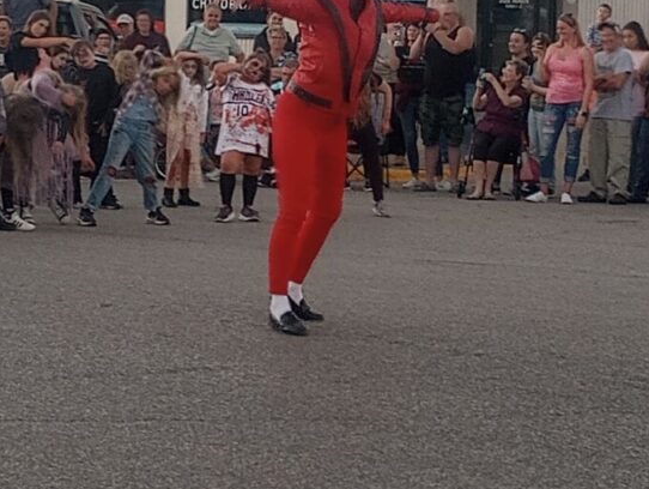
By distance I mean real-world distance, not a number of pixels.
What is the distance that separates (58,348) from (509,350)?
85.9 inches

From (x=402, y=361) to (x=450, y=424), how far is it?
140 centimetres

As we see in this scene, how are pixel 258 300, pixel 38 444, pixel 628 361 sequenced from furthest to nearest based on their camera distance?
pixel 258 300 → pixel 628 361 → pixel 38 444

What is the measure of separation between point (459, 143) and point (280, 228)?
10.6 metres

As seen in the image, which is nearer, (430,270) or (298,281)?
(298,281)

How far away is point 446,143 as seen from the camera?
68.7ft

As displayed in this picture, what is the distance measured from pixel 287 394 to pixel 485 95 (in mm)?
11573

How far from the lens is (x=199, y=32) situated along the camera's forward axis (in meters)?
21.4

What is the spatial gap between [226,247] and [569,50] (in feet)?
20.5

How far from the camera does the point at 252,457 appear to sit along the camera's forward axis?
7402 mm

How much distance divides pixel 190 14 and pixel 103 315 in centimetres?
3182

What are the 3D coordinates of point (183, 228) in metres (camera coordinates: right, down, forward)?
(-1.15, -0.13, 16.34)

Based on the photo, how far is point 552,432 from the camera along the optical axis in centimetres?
792

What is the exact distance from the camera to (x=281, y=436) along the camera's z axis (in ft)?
25.4

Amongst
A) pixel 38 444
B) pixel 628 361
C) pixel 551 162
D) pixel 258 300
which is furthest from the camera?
pixel 551 162

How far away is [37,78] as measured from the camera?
53.7ft

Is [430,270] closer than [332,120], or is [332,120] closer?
[332,120]

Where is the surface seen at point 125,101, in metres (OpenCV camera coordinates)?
(-1.68, -1.21, 16.82)

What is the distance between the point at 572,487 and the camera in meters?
7.06

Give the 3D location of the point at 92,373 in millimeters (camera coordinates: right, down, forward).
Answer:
(-1040, 578, 8983)

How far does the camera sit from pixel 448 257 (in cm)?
1429

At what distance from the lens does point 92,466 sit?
23.7 ft

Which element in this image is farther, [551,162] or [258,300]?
[551,162]
